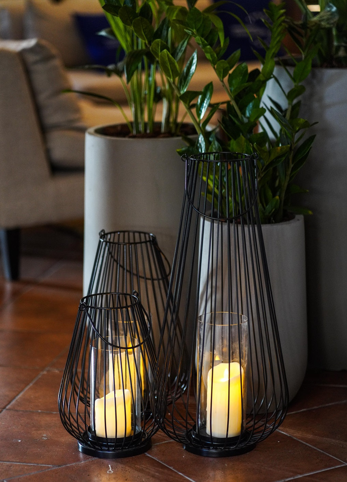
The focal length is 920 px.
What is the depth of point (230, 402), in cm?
183.6
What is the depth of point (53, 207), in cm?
297.1
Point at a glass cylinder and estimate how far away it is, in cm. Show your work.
Location: (221, 374)
Edges: (220, 438), (222, 311)
Size in the image = sqrt((222 - 220)**2 + (438 - 311)**2) = 127 px
Real size ~ 25.3 cm
Distance = focal length * real size / size in the image = 920 * 25.3 / 127 = 183.3 cm
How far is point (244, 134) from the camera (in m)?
2.002
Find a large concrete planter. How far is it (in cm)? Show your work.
Location: (281, 286)
Edges: (262, 225), (301, 383)
Size in the image = sqrt((301 - 262)**2 + (383 - 225)**2) = 163 px
Real size ~ 35.7 cm
Distance = focal length * real size / size in the image = 920 * 35.7 / 163 = 201.5 cm
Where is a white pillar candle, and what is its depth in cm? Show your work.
Location: (223, 399)
Edges: (222, 437), (225, 363)
Size in the image = sqrt((225 - 222)**2 + (437 - 363)**2) = 74 px
Real size ~ 14.8 cm
Distance = focal length * real size / size in the image = 920 * 14.8 / 74 = 184.0 cm
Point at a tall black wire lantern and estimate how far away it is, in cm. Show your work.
Location: (220, 317)
Edges: (218, 152), (223, 454)
Size in the image = sqrt((223 - 218)**2 + (454 - 152)**2) = 302 px
Real size ~ 62.2 cm
Distance = focal length * real size / size in the image = 920 * 62.2 / 302 = 189.5 cm
